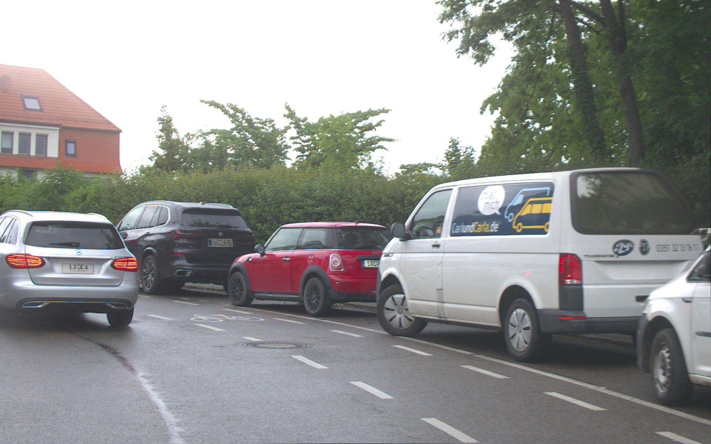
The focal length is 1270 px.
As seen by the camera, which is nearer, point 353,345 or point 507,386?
point 507,386

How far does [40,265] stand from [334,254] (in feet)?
18.2

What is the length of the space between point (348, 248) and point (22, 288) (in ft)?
18.3

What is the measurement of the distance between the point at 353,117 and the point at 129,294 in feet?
53.5

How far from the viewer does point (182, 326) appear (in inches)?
696

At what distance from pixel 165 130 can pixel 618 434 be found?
2904 centimetres

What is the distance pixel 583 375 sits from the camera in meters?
12.7

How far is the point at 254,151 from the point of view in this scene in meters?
37.0

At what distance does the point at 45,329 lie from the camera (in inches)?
587

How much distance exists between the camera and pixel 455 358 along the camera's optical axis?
14.2m

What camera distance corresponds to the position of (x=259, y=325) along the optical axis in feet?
58.9

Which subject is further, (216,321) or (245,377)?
(216,321)

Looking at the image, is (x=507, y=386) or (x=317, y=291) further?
(x=317, y=291)

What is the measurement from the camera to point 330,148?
3037 centimetres

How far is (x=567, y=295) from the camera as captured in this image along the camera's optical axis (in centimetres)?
1254

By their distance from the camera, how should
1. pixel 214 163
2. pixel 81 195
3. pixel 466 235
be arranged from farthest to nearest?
pixel 81 195, pixel 214 163, pixel 466 235

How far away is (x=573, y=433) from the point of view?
9.19 m

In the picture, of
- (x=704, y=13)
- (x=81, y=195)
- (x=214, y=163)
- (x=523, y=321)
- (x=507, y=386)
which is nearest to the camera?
(x=507, y=386)

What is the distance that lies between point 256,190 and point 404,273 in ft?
45.6

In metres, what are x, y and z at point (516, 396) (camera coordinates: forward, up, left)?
(11.10, -1.55, -1.43)

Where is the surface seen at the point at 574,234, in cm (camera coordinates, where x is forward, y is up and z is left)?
(1252, -16, -219)

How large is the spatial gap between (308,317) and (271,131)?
16769 mm

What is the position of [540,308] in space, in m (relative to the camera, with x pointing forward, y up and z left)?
(12.66, -0.90, -1.87)
